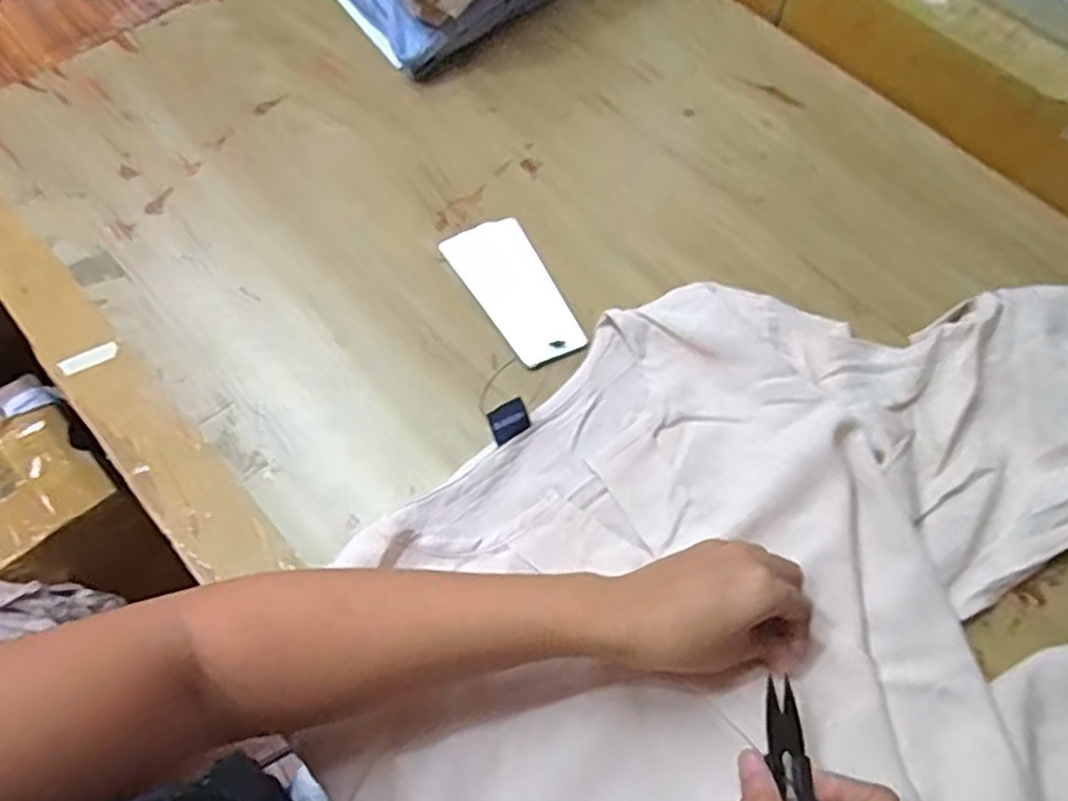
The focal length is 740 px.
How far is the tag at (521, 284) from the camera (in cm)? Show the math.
Edges: (473, 227), (554, 360)
Physical size ≈ 10.6 cm
Size in the image = √((554 − 473)² + (360 − 227)²) = 156 px
Distance from the camera = focal length × physical size / size in the image = 740 × 10.6 / 156 = 50.3 cm
